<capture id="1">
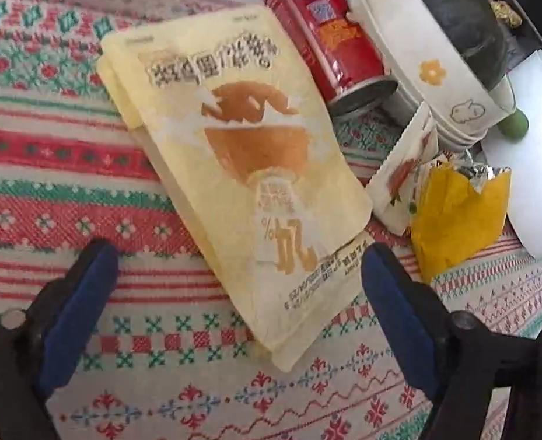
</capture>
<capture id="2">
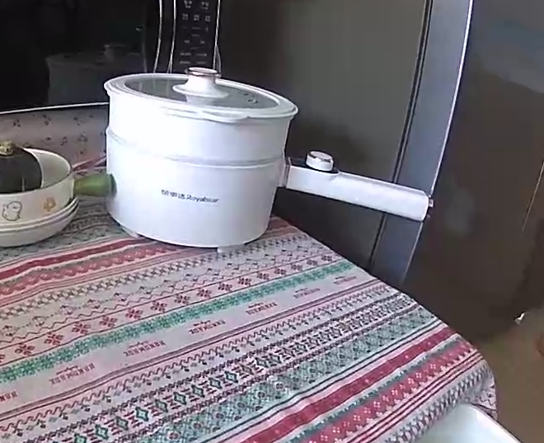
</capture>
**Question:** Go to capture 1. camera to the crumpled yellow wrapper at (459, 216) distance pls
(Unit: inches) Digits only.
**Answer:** 7.7

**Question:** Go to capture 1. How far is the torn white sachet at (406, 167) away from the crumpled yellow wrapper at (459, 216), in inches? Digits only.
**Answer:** 1.8

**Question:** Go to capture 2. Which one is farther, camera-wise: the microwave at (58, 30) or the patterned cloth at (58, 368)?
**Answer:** microwave

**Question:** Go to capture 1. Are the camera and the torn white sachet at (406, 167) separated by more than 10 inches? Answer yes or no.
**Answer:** No

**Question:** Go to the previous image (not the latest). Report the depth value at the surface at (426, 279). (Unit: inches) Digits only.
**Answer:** 8.1

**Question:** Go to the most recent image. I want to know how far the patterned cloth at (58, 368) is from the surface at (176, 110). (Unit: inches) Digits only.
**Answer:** 11.2

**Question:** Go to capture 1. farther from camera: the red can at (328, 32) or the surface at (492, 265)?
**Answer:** surface at (492, 265)

